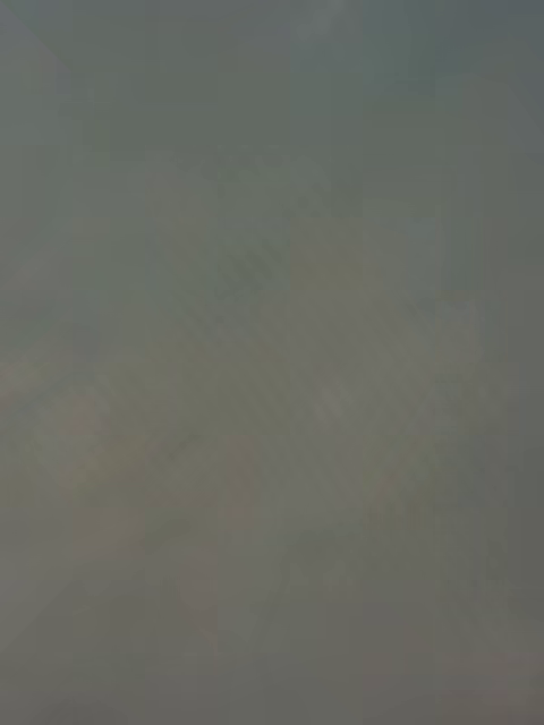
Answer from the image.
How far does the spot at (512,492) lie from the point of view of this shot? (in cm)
About 10.4 cm
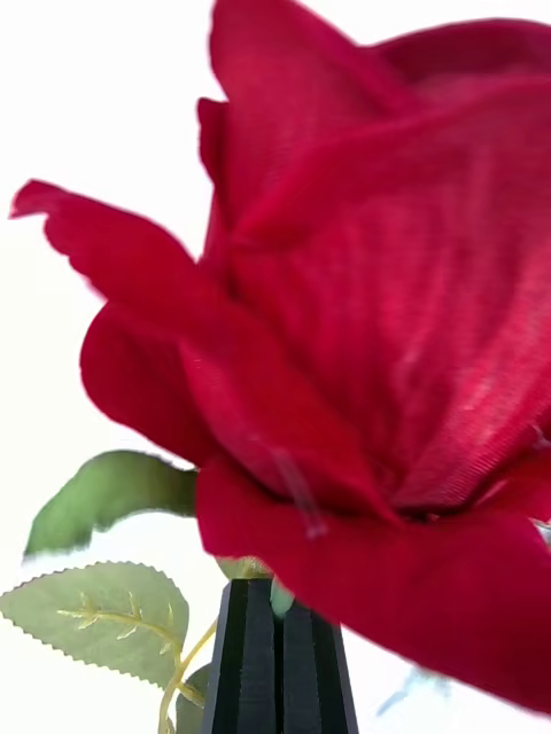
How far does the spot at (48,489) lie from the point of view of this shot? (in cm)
About 26.8 cm
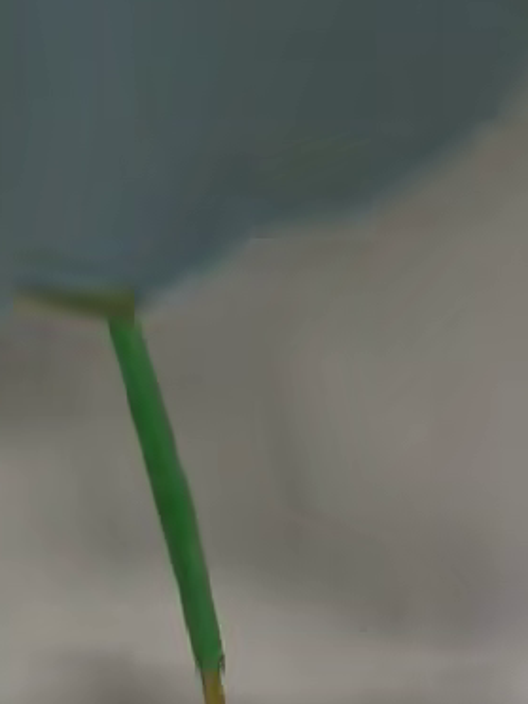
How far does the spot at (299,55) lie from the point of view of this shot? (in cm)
About 9.9 cm
